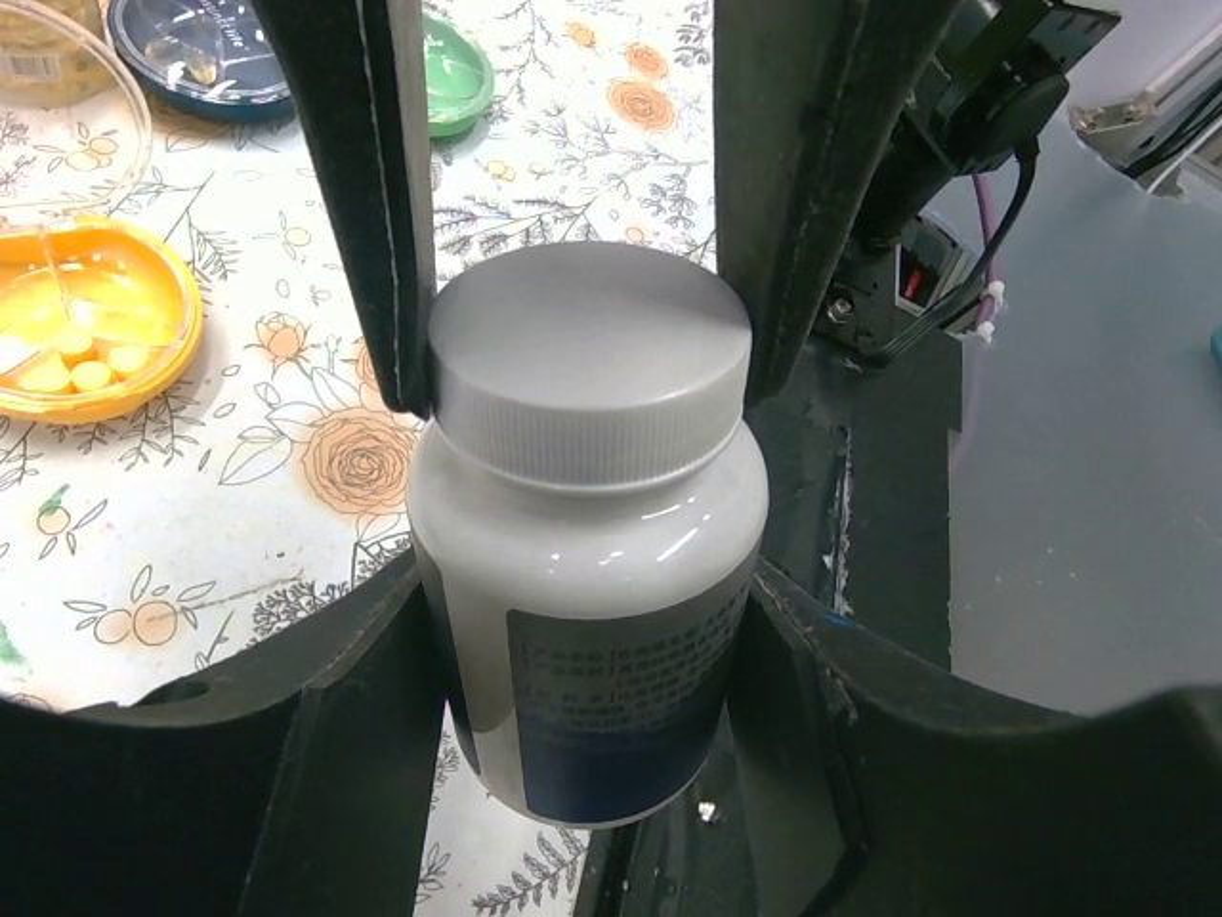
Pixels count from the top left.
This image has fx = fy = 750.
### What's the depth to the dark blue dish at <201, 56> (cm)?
About 28.6 cm.

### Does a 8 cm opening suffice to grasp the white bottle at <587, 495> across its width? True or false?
True.

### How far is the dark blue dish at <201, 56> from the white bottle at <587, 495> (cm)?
About 29.9 cm.

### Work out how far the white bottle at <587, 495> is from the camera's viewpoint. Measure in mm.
About 85 mm.

